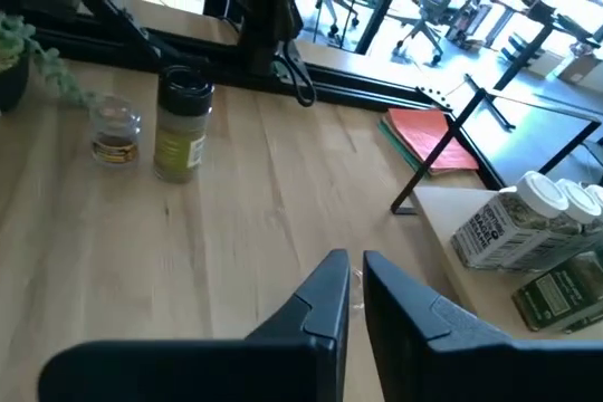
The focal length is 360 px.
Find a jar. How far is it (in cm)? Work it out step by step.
Location: (597, 278)
Edge pixels: (569, 259), (597, 312)
Apparent size = sqrt((597 - 569)**2 + (312 - 259)**2) = 60 px
Physical size ~ 5.1 cm
Distance = focal length * physical size / apparent size = 360 * 5.1 / 60 = 30.6 cm
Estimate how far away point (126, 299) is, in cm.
27.4
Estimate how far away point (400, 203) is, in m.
0.445
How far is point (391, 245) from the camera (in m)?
0.421
